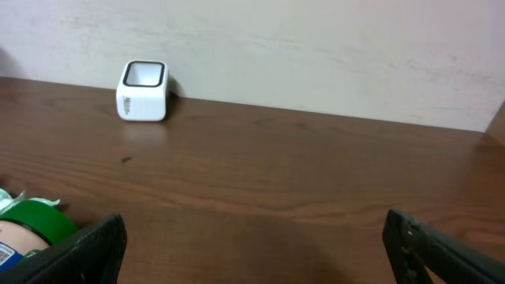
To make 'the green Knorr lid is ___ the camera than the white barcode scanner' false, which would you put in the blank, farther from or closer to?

farther from

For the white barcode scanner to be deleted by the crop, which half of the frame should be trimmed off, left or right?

left

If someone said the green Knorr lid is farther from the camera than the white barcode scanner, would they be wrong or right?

wrong

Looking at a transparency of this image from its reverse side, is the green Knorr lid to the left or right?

right

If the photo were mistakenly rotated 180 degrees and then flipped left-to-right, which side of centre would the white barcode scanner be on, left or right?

left

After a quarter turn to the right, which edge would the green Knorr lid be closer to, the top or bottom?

top

